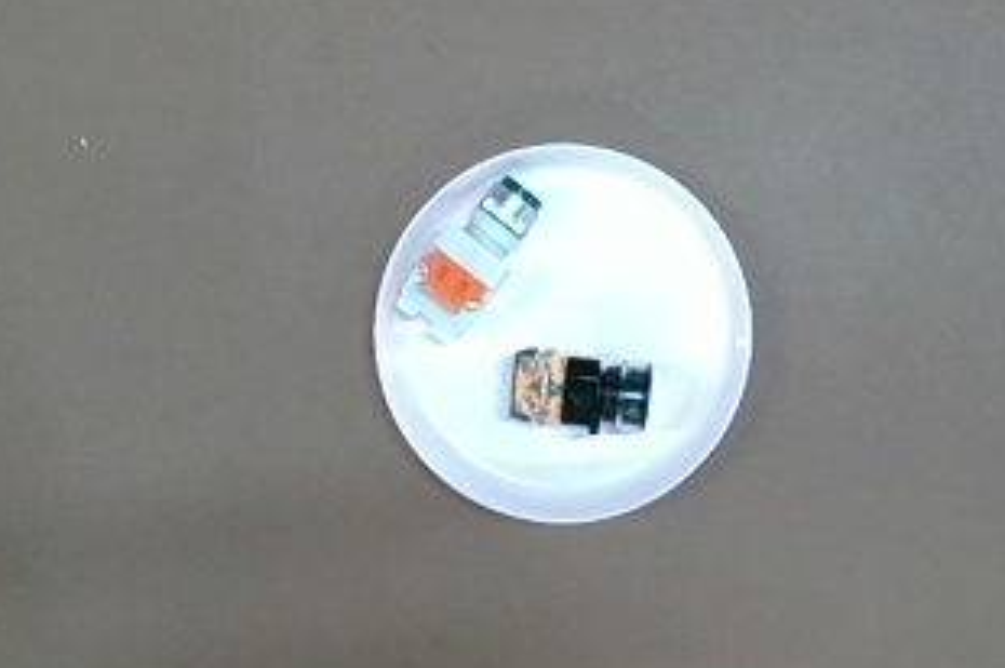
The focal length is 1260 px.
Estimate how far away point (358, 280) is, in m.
0.625
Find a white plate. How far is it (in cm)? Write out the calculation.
Position in the image: (627, 270)
Opposite edges: (431, 201), (694, 464)
Span in pixels = sqrt((694 - 431)^2 + (464 - 201)^2) = 372 px
Actual span: about 18.1 cm
Depth = focal length * actual span / span in pixels = 1260 * 18.1 / 372 = 61.3 cm
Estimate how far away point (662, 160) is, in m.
0.617
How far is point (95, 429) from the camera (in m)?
0.635
